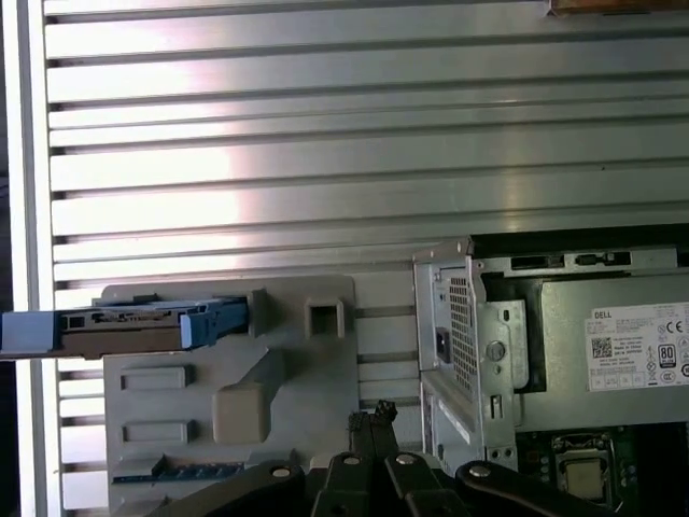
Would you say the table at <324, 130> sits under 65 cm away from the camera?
yes
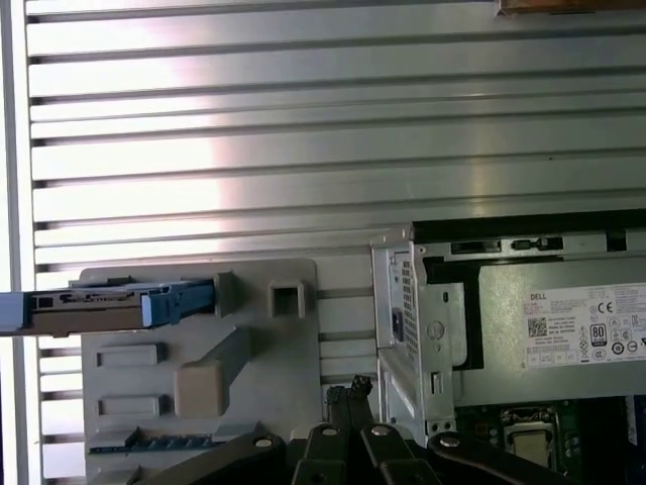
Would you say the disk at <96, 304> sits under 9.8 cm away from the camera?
no
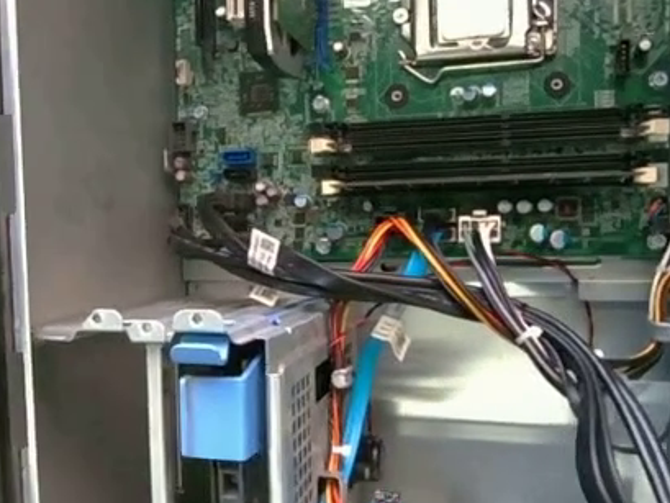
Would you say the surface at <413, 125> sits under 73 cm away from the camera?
yes
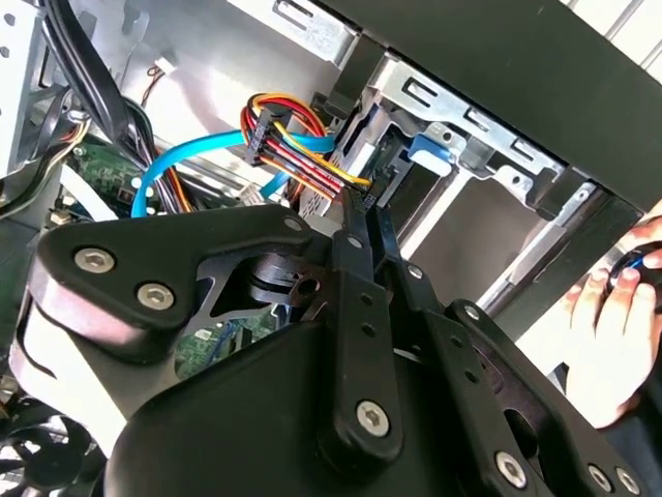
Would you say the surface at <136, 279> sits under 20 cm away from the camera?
yes
